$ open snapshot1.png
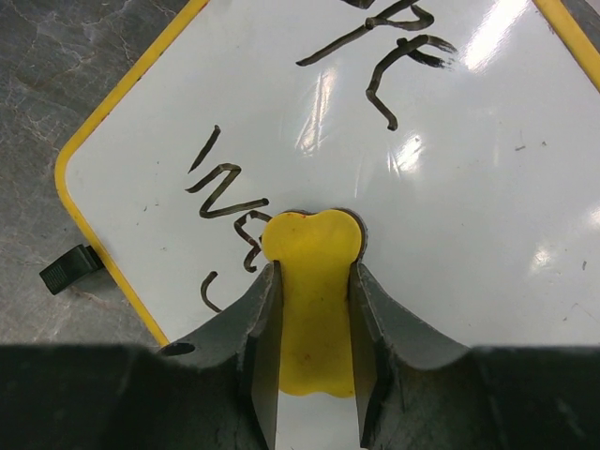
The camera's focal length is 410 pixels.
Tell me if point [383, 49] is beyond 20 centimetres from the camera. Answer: No
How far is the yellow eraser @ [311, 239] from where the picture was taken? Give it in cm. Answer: 14.1 centimetres
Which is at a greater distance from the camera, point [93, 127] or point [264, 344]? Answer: Point [93, 127]
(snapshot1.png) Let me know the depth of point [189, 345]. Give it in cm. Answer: 7.6 centimetres
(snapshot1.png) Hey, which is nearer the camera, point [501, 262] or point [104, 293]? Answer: Point [501, 262]
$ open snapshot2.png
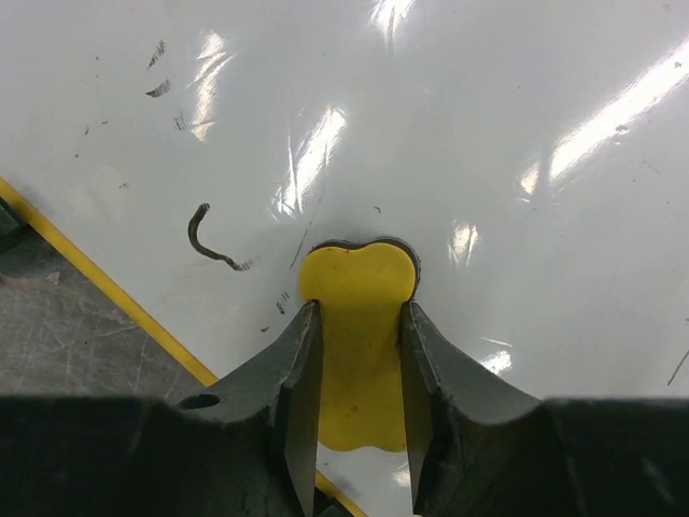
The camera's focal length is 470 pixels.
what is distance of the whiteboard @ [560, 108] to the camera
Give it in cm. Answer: 16.5 centimetres
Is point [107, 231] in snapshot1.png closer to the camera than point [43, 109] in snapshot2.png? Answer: No
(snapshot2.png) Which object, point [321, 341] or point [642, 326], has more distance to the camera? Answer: Point [642, 326]
